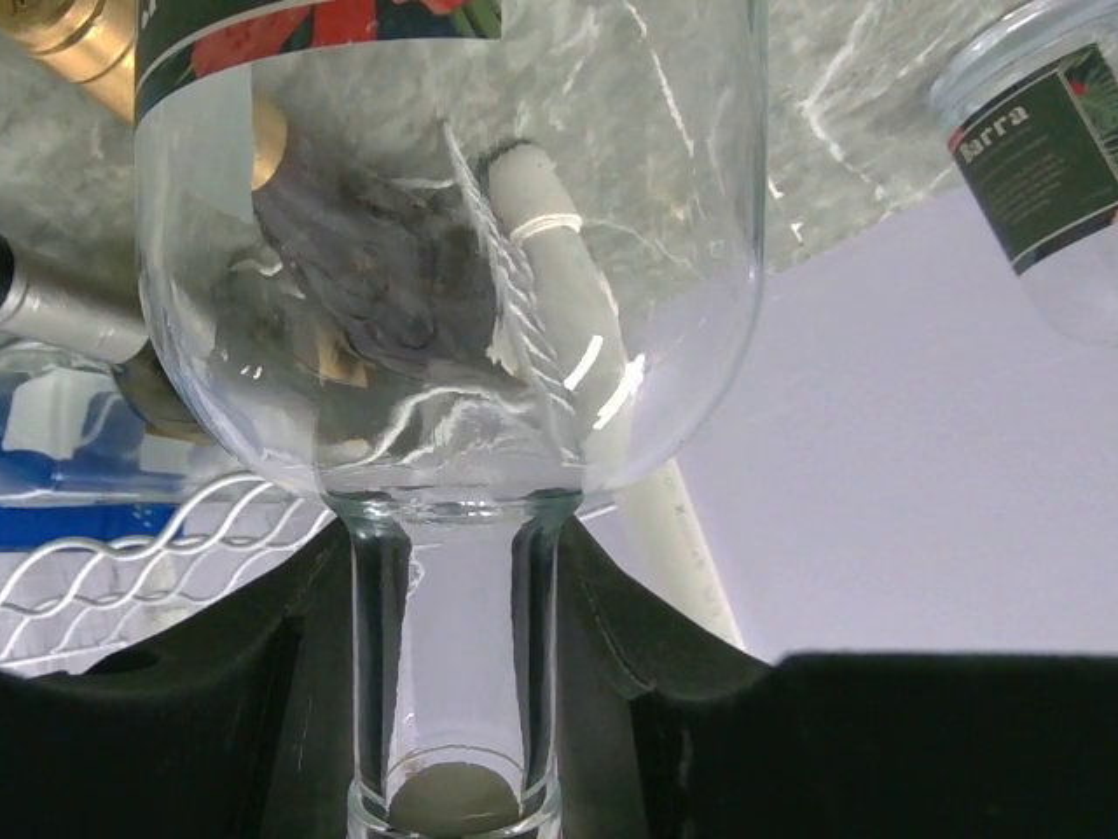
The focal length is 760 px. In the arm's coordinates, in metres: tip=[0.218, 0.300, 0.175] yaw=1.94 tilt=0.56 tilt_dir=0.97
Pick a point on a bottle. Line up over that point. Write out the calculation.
Bottle: at (35, 436)
Spot straight below the gripper: above the picture
Error right in the picture ≈ -0.183 m
Error up in the picture ≈ -0.207 m
Picture right, in the arm's axes = (cos(yaw), sin(yaw)) = (cos(1.94), sin(1.94)) = (-0.361, 0.933)
Picture up, in the arm's axes = (-sin(yaw), cos(yaw)) = (-0.933, -0.361)
Move = error right × picture right + error up × picture up = -0.183 × (-0.361, 0.933) + (-0.207) × (-0.933, -0.361) = (0.259, -0.096) m
New position = tip + move = (0.218, 0.300) + (0.259, -0.096) = (0.477, 0.204) m
Length of the move = √(0.259² + (-0.096)²) = 0.276 m
Lined up before the move (within 0.02 m)? 0.276 ≥ 0.02, so no
